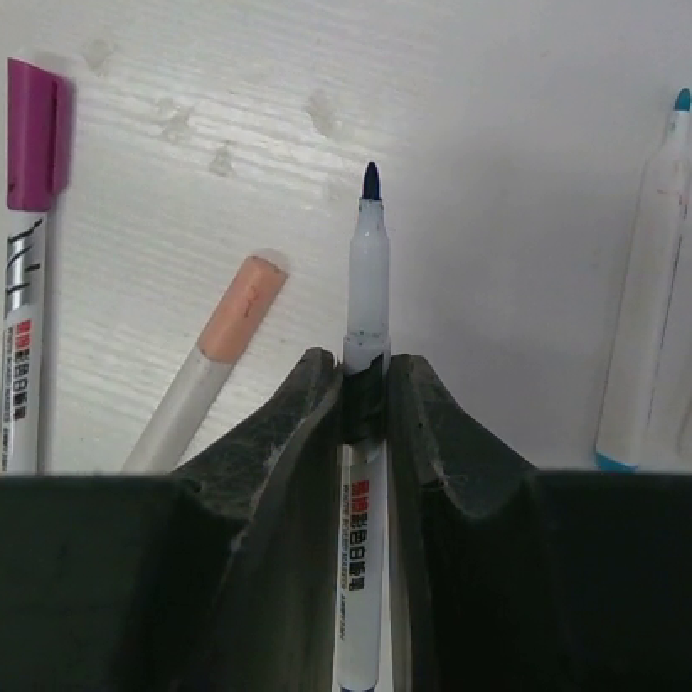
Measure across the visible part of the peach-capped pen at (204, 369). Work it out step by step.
Actual span ≈ 1.4 cm
Edges: (185, 358), (224, 381)
Span in pixels = √((224 − 185)² + (381 − 358)²) = 45 px
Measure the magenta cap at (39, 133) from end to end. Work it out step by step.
Actual span ≈ 3.9 cm
Edges: (39, 68), (39, 211)
Span in pixels = 211 − 68 = 143 px
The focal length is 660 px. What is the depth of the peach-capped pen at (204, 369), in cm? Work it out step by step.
Distance from the camera = focal length × actual span / span in pixels = 660 × 1.4 / 45 = 20.5 cm
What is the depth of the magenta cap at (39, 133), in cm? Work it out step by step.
Distance from the camera = focal length × actual span / span in pixels = 660 × 3.9 / 143 = 18.0 cm
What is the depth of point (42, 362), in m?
0.20
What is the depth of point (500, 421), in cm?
19.5
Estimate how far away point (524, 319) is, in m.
0.19
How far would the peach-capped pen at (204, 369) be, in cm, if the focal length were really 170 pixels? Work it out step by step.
Distance from the camera = focal length × actual span / span in pixels = 170 × 1.4 / 45 = 5.3 cm
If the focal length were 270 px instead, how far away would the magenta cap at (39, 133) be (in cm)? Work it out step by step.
Distance from the camera = focal length × actual span / span in pixels = 270 × 3.9 / 143 = 7.4 cm
